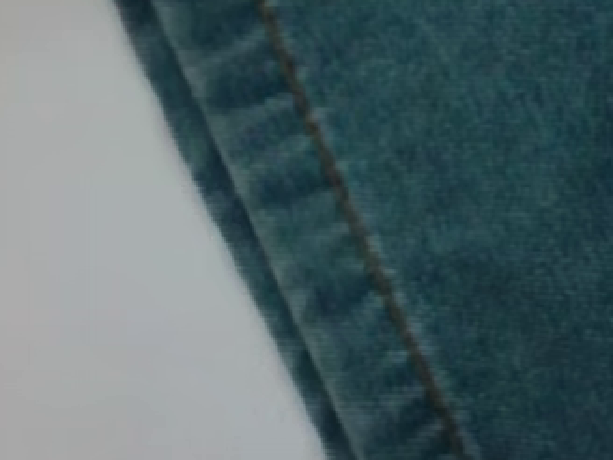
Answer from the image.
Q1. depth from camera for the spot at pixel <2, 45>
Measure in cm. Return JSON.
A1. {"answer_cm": 19.3}

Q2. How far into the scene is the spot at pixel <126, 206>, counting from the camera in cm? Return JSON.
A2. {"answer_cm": 19.4}

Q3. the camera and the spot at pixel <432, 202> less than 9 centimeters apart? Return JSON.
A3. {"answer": false}

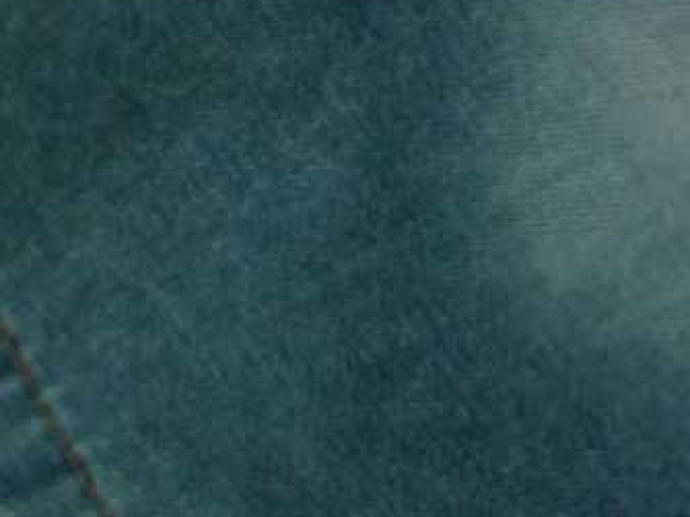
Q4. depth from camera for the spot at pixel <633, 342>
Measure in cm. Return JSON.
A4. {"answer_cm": 18.2}

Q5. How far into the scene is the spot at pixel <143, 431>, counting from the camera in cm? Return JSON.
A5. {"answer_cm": 18.5}

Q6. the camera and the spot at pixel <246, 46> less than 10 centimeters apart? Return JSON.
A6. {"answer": false}

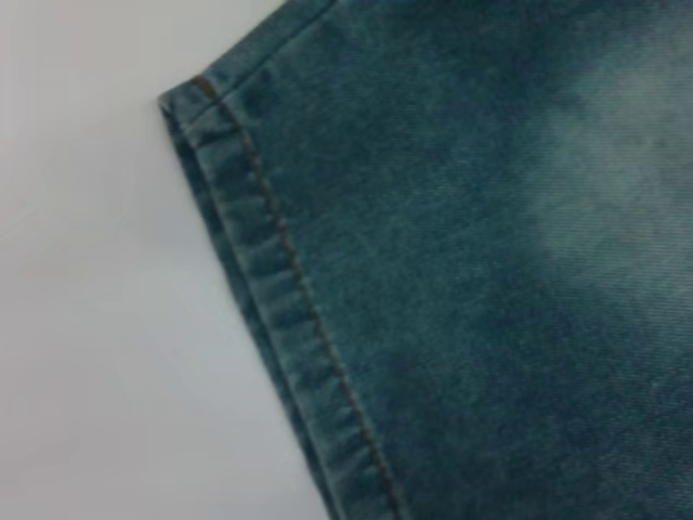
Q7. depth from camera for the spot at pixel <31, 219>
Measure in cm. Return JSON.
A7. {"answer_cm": 22.1}

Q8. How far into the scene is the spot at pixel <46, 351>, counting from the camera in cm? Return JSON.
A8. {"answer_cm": 22.2}

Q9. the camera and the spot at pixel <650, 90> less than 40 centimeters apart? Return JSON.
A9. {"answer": true}

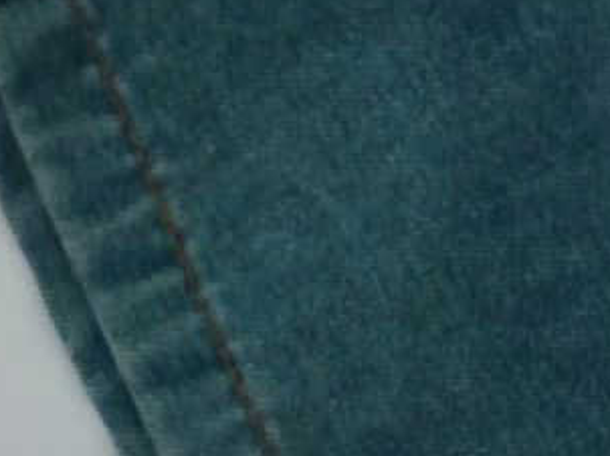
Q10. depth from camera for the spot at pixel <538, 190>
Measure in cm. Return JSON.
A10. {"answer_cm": 17.8}

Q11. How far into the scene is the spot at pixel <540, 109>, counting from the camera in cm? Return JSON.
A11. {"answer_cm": 17.7}

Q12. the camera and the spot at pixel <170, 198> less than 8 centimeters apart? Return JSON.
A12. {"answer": false}

